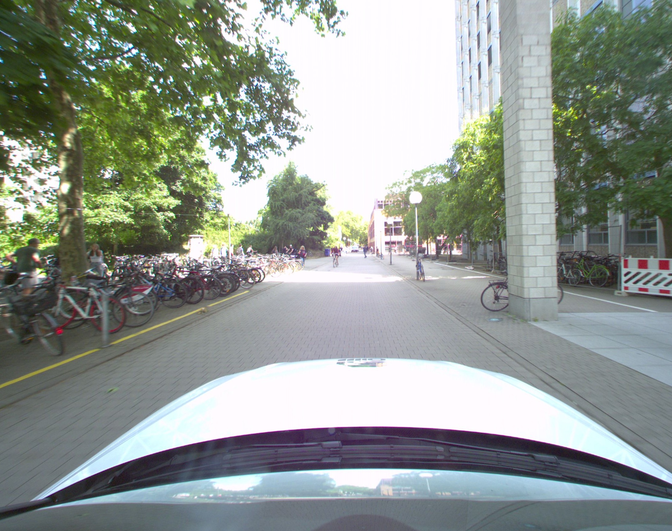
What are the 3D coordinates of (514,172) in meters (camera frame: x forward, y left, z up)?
(5.59, -3.56, 1.83)

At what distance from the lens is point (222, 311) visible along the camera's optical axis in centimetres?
770

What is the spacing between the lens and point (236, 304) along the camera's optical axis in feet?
28.1

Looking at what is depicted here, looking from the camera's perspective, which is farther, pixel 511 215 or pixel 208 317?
pixel 208 317

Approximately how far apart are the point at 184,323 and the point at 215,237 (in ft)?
97.2

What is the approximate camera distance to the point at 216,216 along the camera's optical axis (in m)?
41.4

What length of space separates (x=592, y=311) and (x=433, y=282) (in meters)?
6.42

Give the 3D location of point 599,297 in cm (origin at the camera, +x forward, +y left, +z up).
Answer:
(767, -716, -86)

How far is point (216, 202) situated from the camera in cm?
4064

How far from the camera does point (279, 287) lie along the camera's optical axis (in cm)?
1218

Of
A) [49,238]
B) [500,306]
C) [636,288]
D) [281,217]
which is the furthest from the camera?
[281,217]

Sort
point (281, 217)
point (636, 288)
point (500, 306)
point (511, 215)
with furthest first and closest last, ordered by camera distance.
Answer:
1. point (281, 217)
2. point (636, 288)
3. point (500, 306)
4. point (511, 215)

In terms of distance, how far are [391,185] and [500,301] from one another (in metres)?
38.8

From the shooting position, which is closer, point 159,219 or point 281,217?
point 159,219

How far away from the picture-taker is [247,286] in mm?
12647

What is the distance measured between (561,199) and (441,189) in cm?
1985

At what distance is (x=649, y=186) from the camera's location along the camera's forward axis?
5931 millimetres

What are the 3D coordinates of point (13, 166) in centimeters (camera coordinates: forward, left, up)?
(351, 356, 110)

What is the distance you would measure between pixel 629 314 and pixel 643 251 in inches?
521

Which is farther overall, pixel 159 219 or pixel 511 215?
pixel 159 219

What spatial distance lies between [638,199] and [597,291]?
372cm

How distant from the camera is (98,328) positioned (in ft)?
18.8

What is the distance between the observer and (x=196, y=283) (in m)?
8.78
